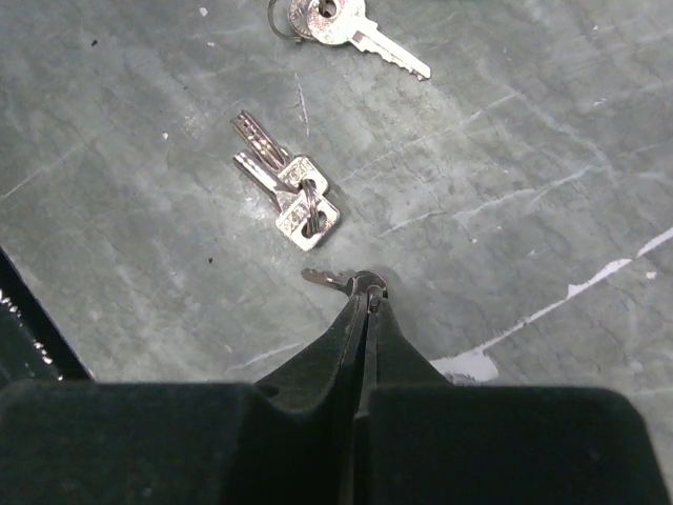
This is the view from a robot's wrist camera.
the key located at (324, 278) z distance from camera:
0.16 m
